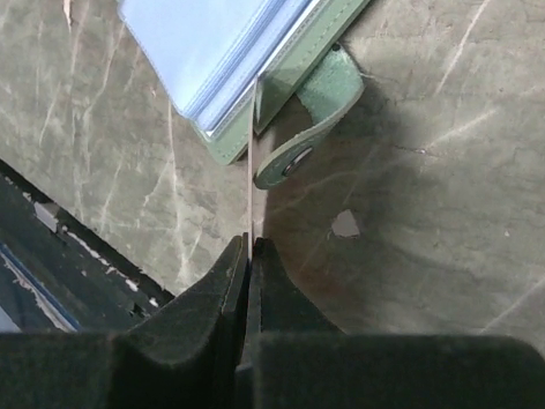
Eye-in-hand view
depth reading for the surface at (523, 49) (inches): 4.4
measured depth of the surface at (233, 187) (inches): 7.4
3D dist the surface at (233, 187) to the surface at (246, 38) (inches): 2.3
